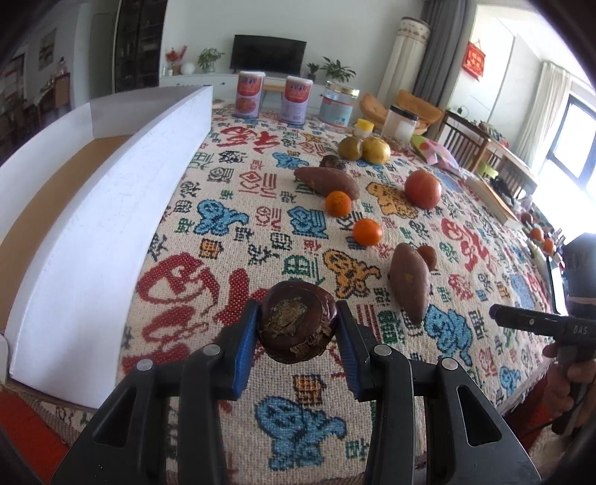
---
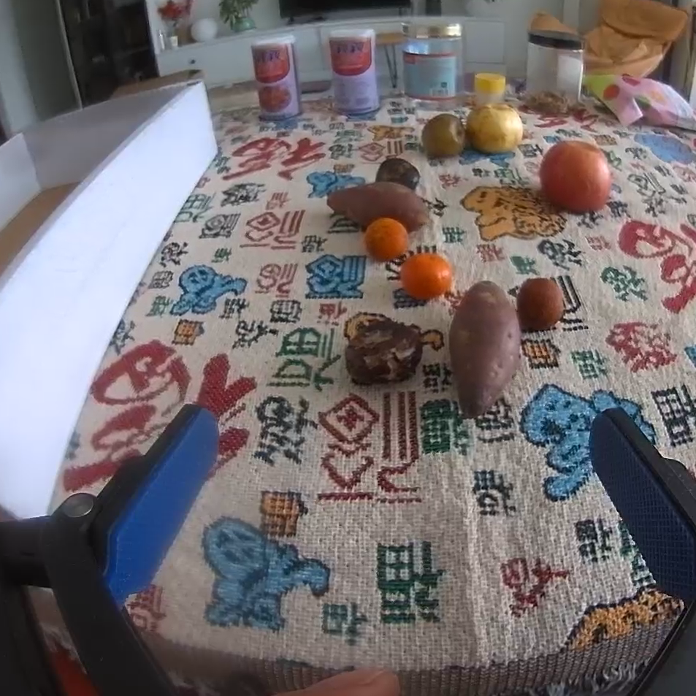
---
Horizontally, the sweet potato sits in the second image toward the right.
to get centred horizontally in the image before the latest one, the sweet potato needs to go left.
